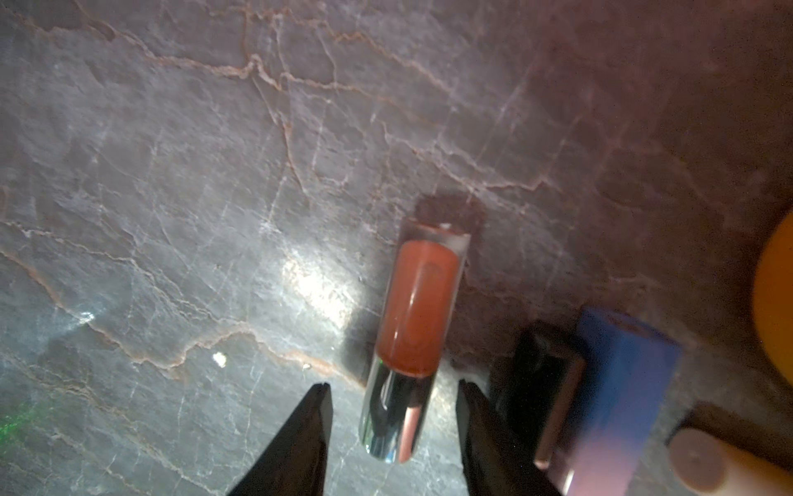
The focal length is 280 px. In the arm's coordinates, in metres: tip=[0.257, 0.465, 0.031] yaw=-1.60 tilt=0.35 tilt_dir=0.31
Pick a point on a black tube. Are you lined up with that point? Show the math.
Black tube: at (541, 365)
Spot straight below the gripper: (392, 401)
Error right in the image ≈ 0.046 m
Error up in the image ≈ 0.017 m
Image right, in the arm's axes = (cos(yaw), sin(yaw)) = (cos(-1.60), sin(-1.60)) = (-0.029, -1.000)
Image up, in the arm's axes = (-sin(yaw), cos(yaw)) = (1.000, -0.029)
Move = error right × image right + error up × image up = 0.046 × (-0.029, -1.000) + 0.017 × (1.000, -0.029) = (0.016, -0.046) m
New position = tip + move = (0.257, 0.465) + (0.016, -0.046) = (0.273, 0.419) m
Distance to move = √(0.016² + (-0.046)²) = 0.049 m
Lined up (within 0.02 m)? 0.049 ≥ 0.02, so no
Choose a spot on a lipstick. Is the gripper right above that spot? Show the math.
Lipstick: at (417, 309)
Spot straight below the gripper: (392, 401)
Error right in the image ≈ 0.008 m
Error up in the image ≈ 0.033 m
Image right, in the arm's axes = (cos(yaw), sin(yaw)) = (cos(-1.60), sin(-1.60)) = (-0.029, -1.000)
Image up, in the arm's axes = (-sin(yaw), cos(yaw)) = (1.000, -0.029)
Move = error right × image right + error up × image up = 0.008 × (-0.029, -1.000) + 0.033 × (1.000, -0.029) = (0.033, -0.009) m
New position = tip + move = (0.257, 0.465) + (0.033, -0.009) = (0.290, 0.456) m
Distance to move = √(0.033² + (-0.009)²) = 0.034 m
Lined up (within 0.02 m)? 0.034 ≥ 0.02, so no
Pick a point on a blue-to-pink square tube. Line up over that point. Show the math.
Blue-to-pink square tube: at (618, 387)
Spot straight below the gripper: (392, 401)
Error right in the image ≈ 0.068 m
Error up in the image ≈ 0.013 m
Image right, in the arm's axes = (cos(yaw), sin(yaw)) = (cos(-1.60), sin(-1.60)) = (-0.029, -1.000)
Image up, in the arm's axes = (-sin(yaw), cos(yaw)) = (1.000, -0.029)
Move = error right × image right + error up × image up = 0.068 × (-0.029, -1.000) + 0.013 × (1.000, -0.029) = (0.011, -0.068) m
New position = tip + move = (0.257, 0.465) + (0.011, -0.068) = (0.268, 0.397) m
Distance to move = √(0.011² + (-0.068)²) = 0.069 m
Lined up to begin with (within 0.02 m)? 0.069 ≥ 0.02, so no
